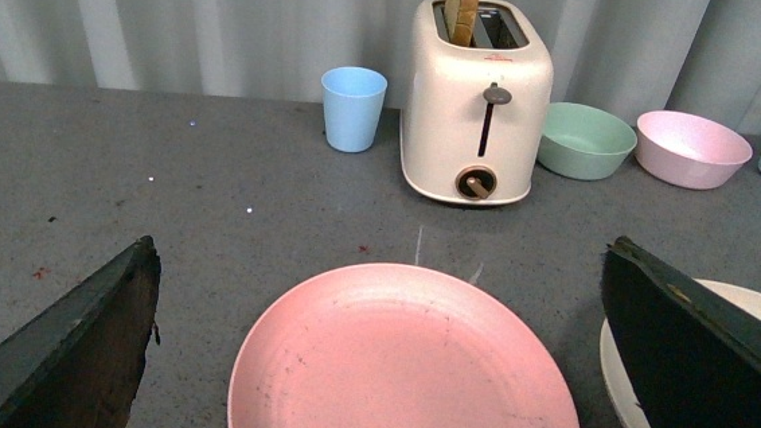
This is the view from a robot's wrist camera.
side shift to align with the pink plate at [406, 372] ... Right: 2 in
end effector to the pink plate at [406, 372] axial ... 7 in
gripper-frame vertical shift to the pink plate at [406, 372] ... Down: 11 in
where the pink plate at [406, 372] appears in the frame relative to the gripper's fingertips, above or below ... Below
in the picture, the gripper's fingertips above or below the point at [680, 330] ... Above
